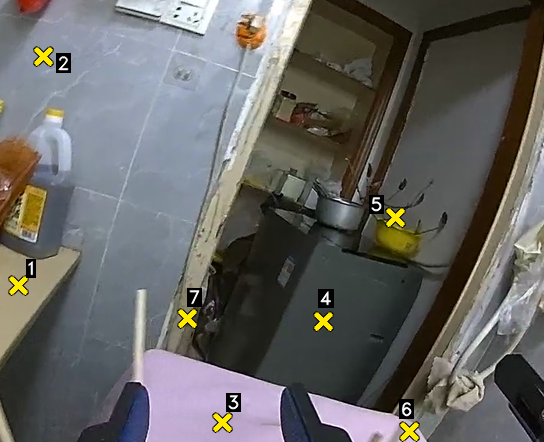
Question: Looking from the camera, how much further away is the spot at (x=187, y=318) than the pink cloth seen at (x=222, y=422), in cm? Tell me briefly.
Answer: Looks like 38.2 cm.

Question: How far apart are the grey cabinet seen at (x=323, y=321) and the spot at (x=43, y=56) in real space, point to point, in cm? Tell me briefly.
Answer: Looks like 108.9 cm.

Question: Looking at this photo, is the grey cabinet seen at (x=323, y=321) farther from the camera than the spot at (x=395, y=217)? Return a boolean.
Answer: False

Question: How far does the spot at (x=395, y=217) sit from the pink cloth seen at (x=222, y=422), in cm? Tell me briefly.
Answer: Roughly 150.6 cm in a straight line.

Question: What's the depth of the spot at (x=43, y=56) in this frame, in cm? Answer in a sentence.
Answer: The depth is 58.2 cm.

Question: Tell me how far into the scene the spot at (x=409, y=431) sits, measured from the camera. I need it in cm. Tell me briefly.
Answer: Looks like 53.5 cm.

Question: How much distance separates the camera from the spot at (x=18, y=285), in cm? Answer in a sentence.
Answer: I'd estimate 46.5 cm.

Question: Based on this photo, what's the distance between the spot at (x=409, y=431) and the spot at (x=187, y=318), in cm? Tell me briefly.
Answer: Close to 48.2 cm.

